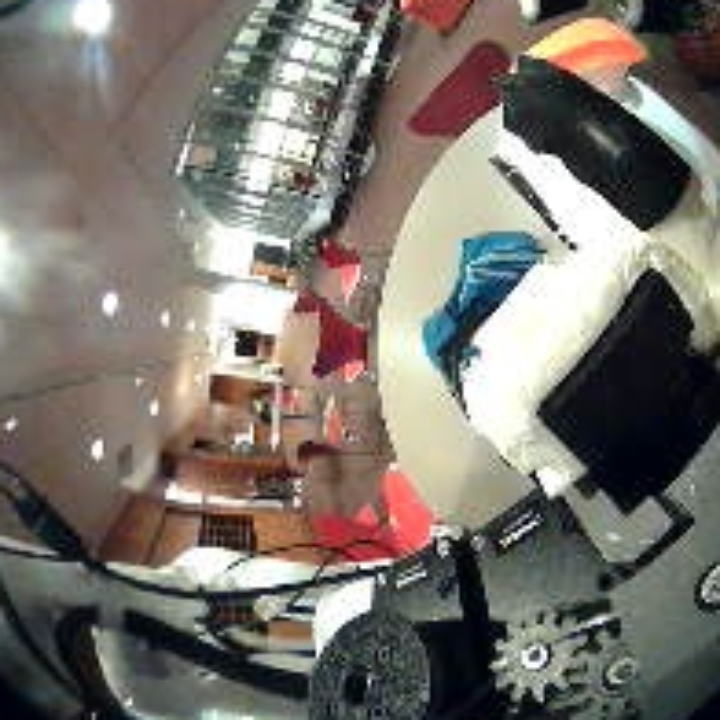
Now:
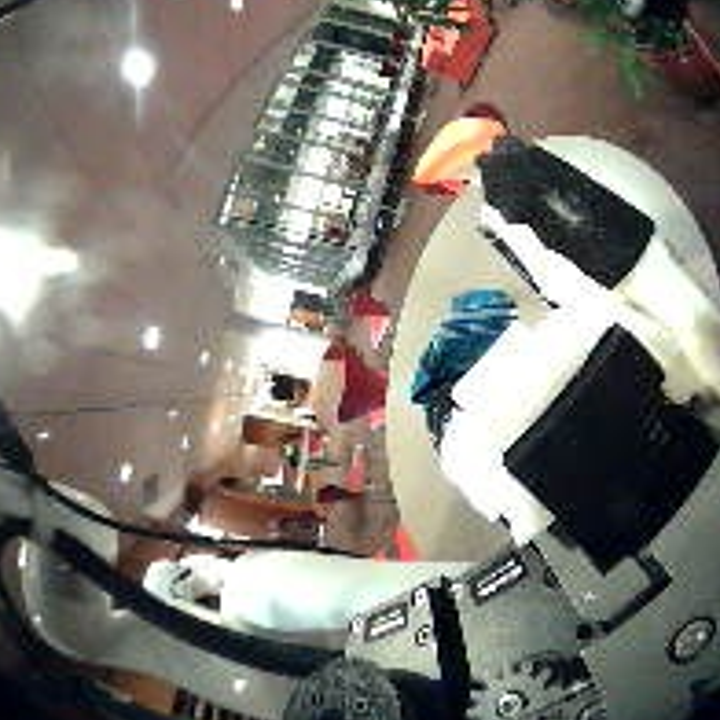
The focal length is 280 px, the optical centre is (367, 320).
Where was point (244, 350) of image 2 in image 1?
[206, 308]
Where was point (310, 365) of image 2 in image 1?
[274, 319]
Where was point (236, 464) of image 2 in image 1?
[207, 425]
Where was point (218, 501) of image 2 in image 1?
[193, 465]
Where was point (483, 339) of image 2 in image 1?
[504, 283]
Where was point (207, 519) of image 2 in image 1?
[184, 484]
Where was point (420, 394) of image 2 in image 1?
[450, 343]
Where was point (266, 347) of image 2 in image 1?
[228, 302]
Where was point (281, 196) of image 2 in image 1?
[240, 143]
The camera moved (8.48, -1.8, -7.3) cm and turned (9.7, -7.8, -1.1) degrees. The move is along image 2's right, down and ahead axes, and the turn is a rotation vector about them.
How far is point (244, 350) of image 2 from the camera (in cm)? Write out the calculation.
In image 1: (206, 308)
Lens distortion: too large to triangulate
Depth by eye: about 574.3 cm
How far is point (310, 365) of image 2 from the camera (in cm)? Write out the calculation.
In image 1: (274, 319)
Lens distortion: small
With the camera's turn undone = (274, 319) rotated by (-9.7, 7.8, 1.1) degrees = (313, 365)
Shift in x = 313 - 310 = 3 px, too small to triangulate
Depth by eye: about 581.7 cm
